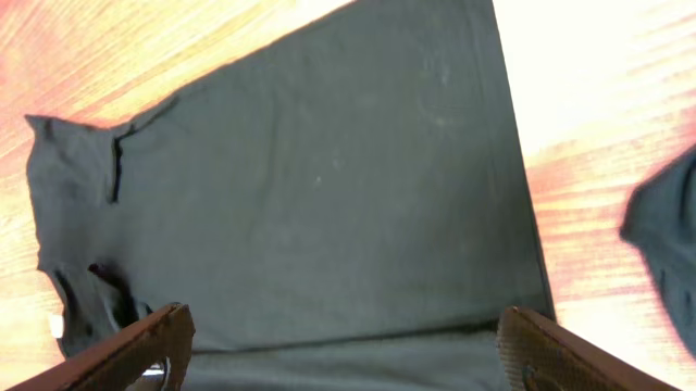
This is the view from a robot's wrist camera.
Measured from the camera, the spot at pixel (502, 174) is 9.9in away.
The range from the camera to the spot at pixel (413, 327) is 11.8in.
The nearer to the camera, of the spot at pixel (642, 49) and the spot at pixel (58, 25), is the spot at pixel (642, 49).
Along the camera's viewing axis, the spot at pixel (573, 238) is 9.5in out.
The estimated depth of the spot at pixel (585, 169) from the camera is 9.1in.
